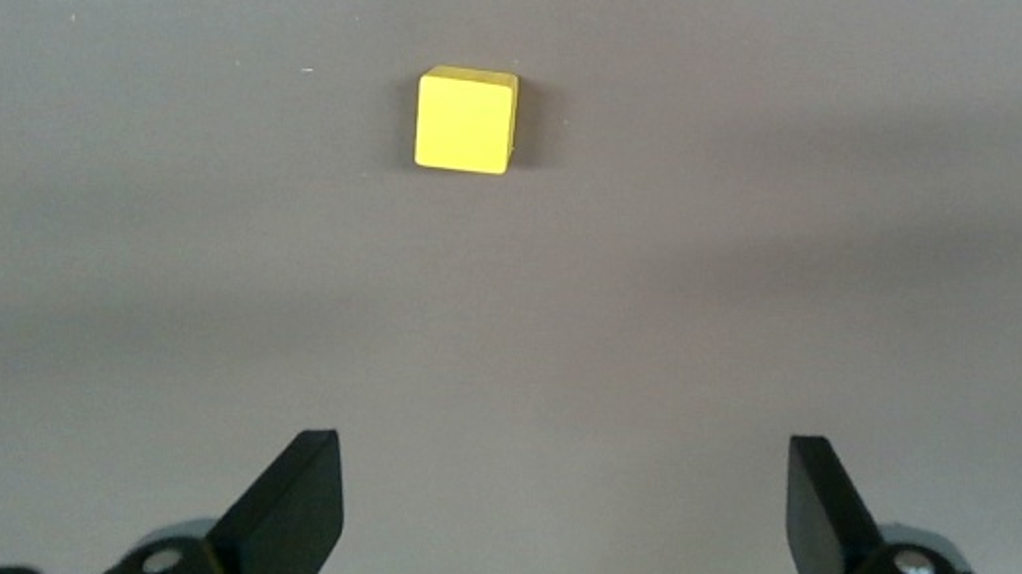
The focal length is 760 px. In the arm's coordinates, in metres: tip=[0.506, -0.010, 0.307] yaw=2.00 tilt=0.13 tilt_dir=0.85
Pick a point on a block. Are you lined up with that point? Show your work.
Block: pixel (466, 120)
Going straight down, the gripper lands at: (571, 159)
Offset right in the picture ≈ -0.055 m
Offset up in the picture ≈ 0.033 m
Picture right, in the arm's axes = (cos(yaw), sin(yaw)) = (cos(2.00), sin(2.00)) = (-0.416, 0.909)
Picture up, in the arm's axes = (-sin(yaw), cos(yaw)) = (-0.909, -0.416)
Move = offset right × picture right + offset up × picture up = -0.055 × (-0.416, 0.909) + 0.033 × (-0.909, -0.416) = (-0.007, -0.064) m
Goal = tip + move = (0.506, -0.010) + (-0.007, -0.064) = (0.499, -0.074) m
Distance to move = √((-0.007)² + (-0.064)²) = 0.064 m
Lined up (within 0.02 m)? 0.064 ≥ 0.02, so no
